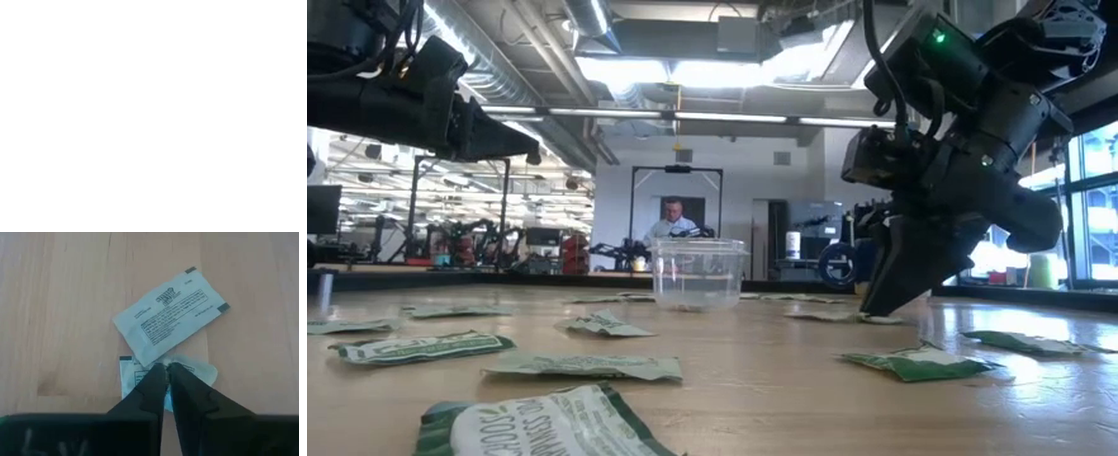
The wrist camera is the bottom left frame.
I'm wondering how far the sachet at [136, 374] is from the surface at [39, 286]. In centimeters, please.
7.6cm
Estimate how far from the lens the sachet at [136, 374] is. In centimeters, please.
10.5cm
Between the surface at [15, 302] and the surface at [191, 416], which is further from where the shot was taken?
the surface at [15, 302]
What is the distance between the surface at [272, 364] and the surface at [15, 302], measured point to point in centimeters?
14.7cm
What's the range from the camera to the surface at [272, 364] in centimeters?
10.7cm
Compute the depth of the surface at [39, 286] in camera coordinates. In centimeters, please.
11.5cm
